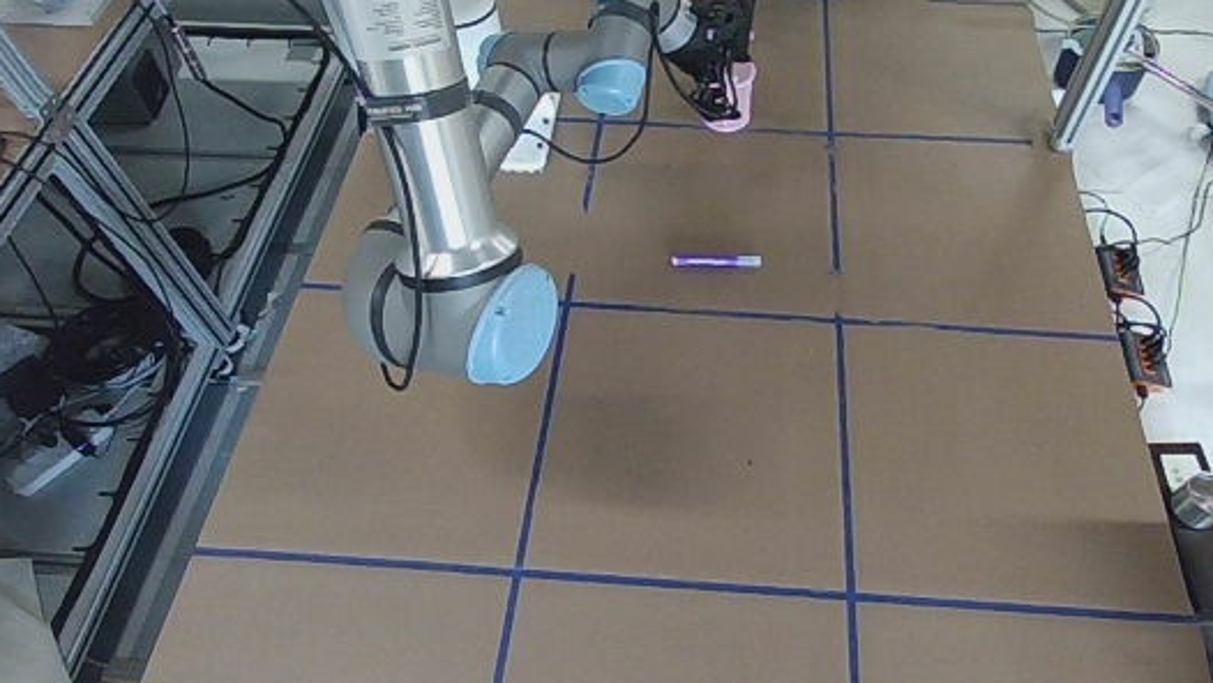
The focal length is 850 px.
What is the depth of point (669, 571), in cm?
102.2
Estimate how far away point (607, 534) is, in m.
1.052
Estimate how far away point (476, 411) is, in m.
1.151
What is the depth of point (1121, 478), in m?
1.093
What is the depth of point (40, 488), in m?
1.864
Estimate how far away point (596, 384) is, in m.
1.176
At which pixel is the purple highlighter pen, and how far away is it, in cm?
(683, 259), 129.0 cm
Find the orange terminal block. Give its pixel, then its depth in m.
(1142, 347), 1.289 m
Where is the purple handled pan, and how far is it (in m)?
(1128, 79), 1.622 m
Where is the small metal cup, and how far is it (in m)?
(1202, 501), 1.085 m
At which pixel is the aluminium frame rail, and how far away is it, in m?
(107, 649), 1.790 m
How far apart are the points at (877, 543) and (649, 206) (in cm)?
63.5
